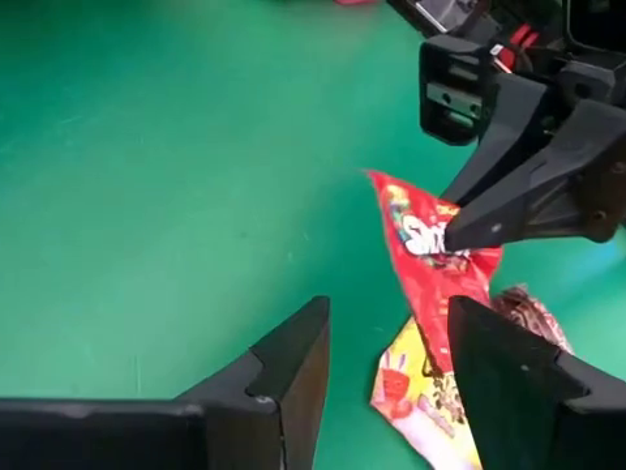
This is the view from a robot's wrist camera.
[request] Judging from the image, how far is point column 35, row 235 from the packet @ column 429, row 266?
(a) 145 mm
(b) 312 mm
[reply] a
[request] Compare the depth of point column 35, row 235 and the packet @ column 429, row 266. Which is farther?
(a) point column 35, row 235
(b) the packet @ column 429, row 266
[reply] a
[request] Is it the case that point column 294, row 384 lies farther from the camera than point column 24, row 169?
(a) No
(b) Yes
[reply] a
